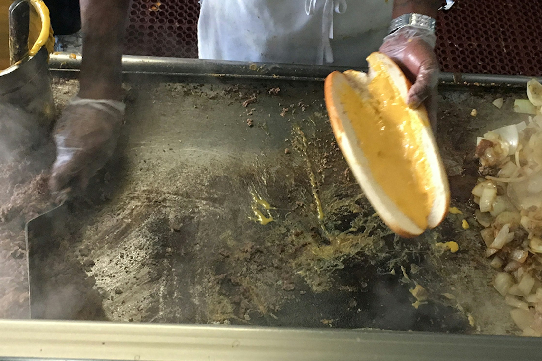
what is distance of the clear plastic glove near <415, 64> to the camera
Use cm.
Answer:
119.0 centimeters.
